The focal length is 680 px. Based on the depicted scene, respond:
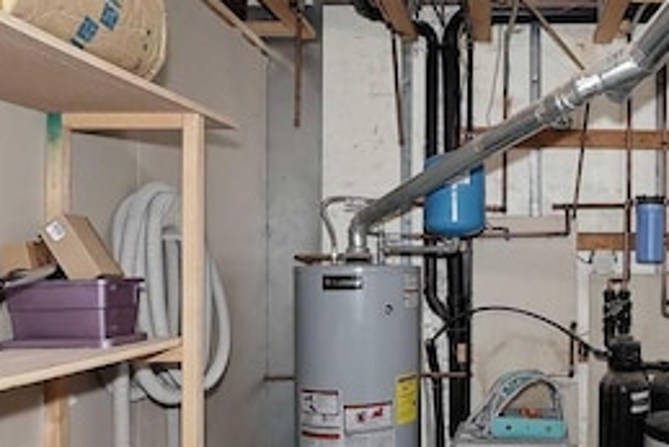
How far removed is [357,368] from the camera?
108 inches

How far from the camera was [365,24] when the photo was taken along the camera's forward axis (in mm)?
3500

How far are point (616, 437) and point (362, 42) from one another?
2.20 meters

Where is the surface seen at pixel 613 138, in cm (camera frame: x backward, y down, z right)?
(-310, -42, 134)

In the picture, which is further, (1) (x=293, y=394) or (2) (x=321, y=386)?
(1) (x=293, y=394)

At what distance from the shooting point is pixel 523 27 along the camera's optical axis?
3.28 metres

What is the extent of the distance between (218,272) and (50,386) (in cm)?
93

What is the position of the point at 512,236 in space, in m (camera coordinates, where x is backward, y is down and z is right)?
(-3.15, 0.06, 0.85)

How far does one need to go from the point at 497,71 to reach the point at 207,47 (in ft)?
4.25

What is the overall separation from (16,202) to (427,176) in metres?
1.42

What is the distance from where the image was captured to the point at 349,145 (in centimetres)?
347

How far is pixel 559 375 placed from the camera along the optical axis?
2922mm

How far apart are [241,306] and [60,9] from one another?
6.15ft

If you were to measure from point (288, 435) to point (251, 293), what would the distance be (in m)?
0.75

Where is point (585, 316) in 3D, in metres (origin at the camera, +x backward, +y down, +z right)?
(-3.07, 0.44, 1.19)

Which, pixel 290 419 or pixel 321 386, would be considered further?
pixel 290 419

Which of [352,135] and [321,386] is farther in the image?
[352,135]

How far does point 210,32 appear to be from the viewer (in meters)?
2.94

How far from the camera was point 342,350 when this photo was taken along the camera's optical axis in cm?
277

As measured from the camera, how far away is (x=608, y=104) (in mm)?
3118

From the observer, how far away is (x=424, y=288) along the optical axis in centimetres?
327
